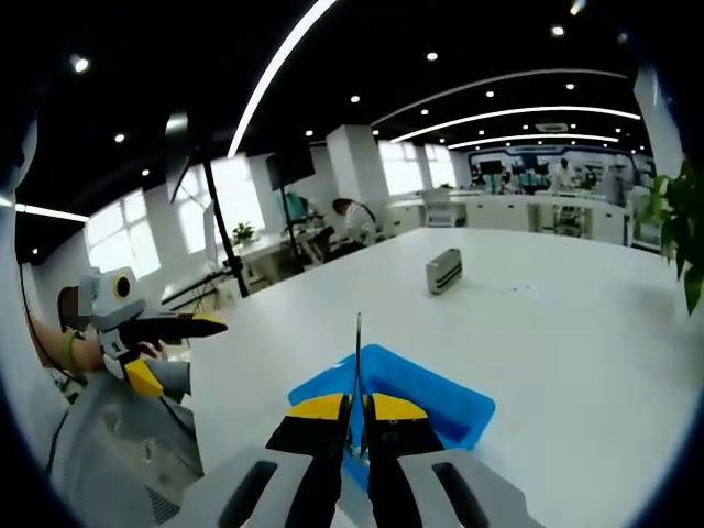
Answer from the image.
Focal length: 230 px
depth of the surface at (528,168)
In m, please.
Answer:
roughly 3.482m
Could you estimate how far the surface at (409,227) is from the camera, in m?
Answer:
roughly 3.231m
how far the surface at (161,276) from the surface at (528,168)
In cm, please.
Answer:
roughly 750.9cm
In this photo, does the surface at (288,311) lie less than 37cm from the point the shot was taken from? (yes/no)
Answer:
no
